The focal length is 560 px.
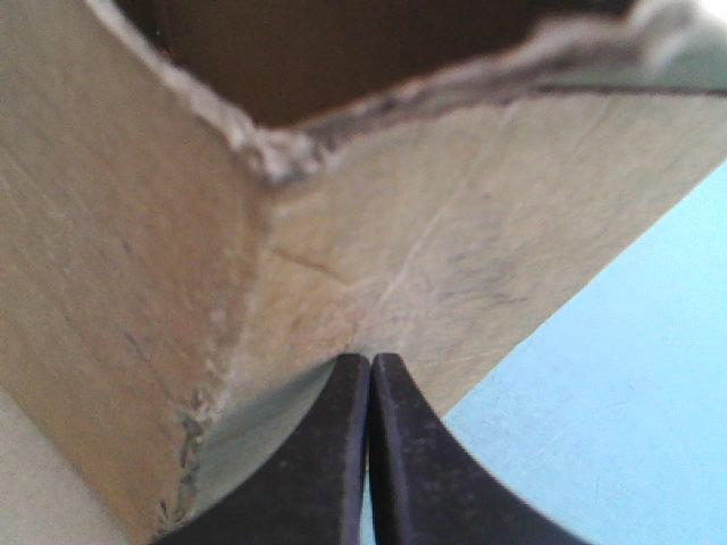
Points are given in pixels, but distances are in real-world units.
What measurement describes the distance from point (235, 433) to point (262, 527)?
0.06 metres

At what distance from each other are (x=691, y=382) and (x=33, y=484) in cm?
30.2

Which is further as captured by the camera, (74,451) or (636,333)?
(636,333)

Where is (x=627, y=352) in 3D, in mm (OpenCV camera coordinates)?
(138, 55, 294)

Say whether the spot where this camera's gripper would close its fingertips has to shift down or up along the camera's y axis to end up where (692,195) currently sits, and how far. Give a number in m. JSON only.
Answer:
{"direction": "up", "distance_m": 0.065}

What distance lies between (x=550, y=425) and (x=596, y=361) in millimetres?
47

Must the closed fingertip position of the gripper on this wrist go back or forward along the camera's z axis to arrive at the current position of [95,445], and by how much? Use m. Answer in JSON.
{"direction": "forward", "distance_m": 0.049}

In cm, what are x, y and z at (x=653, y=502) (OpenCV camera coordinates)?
(13.0, 11.5, 25.3)

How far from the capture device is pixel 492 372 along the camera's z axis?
0.888 feet

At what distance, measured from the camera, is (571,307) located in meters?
0.30

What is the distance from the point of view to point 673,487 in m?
0.26

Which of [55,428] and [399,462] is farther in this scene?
[55,428]

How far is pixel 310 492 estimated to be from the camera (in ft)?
0.23

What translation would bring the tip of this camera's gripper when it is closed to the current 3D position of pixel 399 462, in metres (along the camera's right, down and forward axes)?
(0.004, -0.002, -0.044)

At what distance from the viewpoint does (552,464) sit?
0.828 feet

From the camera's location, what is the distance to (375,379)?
0.10 m

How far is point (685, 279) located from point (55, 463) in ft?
1.09

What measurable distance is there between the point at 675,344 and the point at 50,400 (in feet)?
0.97

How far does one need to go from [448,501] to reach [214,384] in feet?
0.15

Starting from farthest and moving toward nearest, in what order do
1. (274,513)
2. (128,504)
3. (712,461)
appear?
1. (712,461)
2. (128,504)
3. (274,513)

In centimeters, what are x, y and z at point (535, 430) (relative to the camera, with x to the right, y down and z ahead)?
(8.0, 8.5, 25.9)

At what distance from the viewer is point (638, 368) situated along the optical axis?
0.29 metres

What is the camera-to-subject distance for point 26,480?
0.20 metres

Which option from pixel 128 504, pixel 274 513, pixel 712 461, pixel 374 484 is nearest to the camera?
pixel 274 513

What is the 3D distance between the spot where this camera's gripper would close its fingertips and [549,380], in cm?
18.0

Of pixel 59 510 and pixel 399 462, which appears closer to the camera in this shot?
pixel 399 462

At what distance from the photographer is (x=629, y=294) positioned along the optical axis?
0.32 meters
